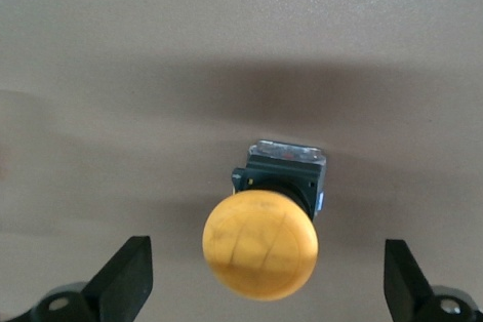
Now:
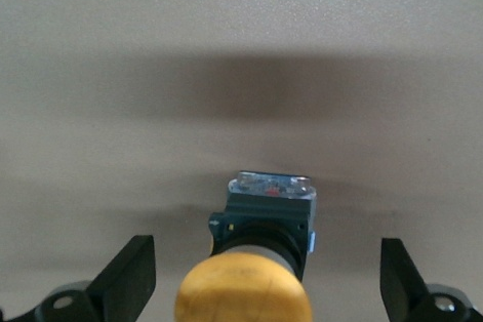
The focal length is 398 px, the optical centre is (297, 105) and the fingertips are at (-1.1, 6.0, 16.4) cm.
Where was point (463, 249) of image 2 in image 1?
[456, 230]
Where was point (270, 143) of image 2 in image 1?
[286, 124]
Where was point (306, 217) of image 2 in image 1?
[316, 178]
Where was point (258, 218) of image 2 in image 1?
[275, 175]
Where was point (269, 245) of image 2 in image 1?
[284, 192]
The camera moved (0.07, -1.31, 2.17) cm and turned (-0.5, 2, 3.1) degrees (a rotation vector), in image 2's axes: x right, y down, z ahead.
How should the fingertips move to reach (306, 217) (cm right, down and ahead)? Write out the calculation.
Match in image 1: (316, 178)
Lens distortion: small
With the camera's turn undone = (316, 178) rotated by (0.5, -2, -3.1) degrees = (306, 174)
Parallax in y = 174 - 217 = -43 px
Pixels from centre = 174 - 105 = 69 px
Depth = (focal length * move down - pixels from centre * move ahead) / parallax = (398 * (-1.31) - 69 * 2.17) / (-43) = (-521.38 - 149.73) / (-43) = -671.11 / (-43) = 15.6 cm
Right of the camera = (x - centre x) * depth / focal length = (306 - 297) * 15.6 / 398 = 0.4 cm
Down from the camera = (y - centre y) * depth / focal length = (217 - 105) * 15.6 / 398 = 4.4 cm
From the fingertips = (right, down, depth) - fingertips = (0.4, 4.4, 15.6) - (-1.1, 6.0, 16.4) = (1.5, -1.6, -0.8) cm
If I closed now, would that point be between the fingertips? maybe
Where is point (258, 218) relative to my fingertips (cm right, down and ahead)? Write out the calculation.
Match in image 1: (275, 175)
Lens distortion: small
With the camera's turn undone = (275, 175) rotated by (0.5, -2, -3.1) degrees = (265, 173)
Parallax in y = 173 - 218 = -45 px
Pixels from centre = 173 - 105 = 68 px
Depth = (focal length * move down - pixels from centre * move ahead) / parallax = (398 * (-1.31) - 68 * 2.17) / (-45) = (-521.38 - 147.56) / (-45) = -668.94 / (-45) = 14.9 cm
Right of the camera = (x - centre x) * depth / focal length = (258 - 297) * 14.9 / 398 = -1.5 cm
Down from the camera = (y - centre y) * depth / focal length = (218 - 105) * 14.9 / 398 = 4.2 cm
From the fingertips = (right, down, depth) - fingertips = (-1.5, 4.2, 14.9) - (-1.1, 6.0, 16.4) = (-0.4, -1.8, -1.5) cm
If I closed now, would that point be between the fingertips? no
